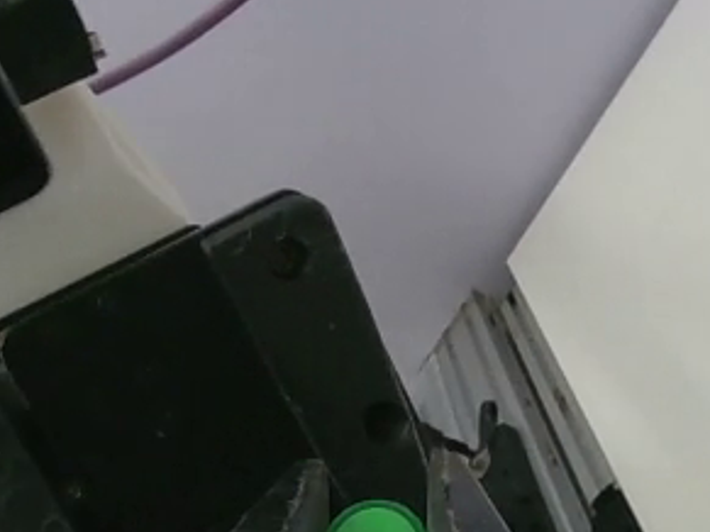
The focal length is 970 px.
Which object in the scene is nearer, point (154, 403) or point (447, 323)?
point (154, 403)

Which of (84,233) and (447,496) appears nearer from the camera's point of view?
(447,496)

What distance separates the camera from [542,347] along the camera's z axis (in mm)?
706

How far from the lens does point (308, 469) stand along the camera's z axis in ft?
0.426

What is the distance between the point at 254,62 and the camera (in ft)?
2.455

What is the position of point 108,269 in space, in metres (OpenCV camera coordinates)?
(-0.043, 0.001, 0.170)

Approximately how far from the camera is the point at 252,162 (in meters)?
0.781

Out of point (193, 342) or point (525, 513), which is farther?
point (525, 513)

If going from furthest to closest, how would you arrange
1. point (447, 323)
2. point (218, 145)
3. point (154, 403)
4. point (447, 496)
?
point (447, 323) → point (218, 145) → point (154, 403) → point (447, 496)

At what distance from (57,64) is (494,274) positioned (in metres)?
0.693

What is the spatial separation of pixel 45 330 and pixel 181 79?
0.611 m

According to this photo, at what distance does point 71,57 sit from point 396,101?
0.615m

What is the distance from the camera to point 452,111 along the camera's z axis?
30.52 inches

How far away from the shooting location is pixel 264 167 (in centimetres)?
78.4

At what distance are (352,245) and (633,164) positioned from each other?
0.245m

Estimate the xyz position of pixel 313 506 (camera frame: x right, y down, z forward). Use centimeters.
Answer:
(-0.5, 3.0, 11.8)

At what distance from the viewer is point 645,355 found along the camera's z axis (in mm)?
566

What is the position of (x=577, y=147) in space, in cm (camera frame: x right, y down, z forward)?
(18.3, -9.7, 79.6)

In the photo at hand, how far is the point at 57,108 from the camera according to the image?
174 mm

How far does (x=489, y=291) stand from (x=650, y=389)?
304 millimetres

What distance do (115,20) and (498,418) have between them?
0.404 m

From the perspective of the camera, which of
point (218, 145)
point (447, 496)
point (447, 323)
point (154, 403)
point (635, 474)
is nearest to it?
point (447, 496)

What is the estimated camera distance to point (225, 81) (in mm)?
753
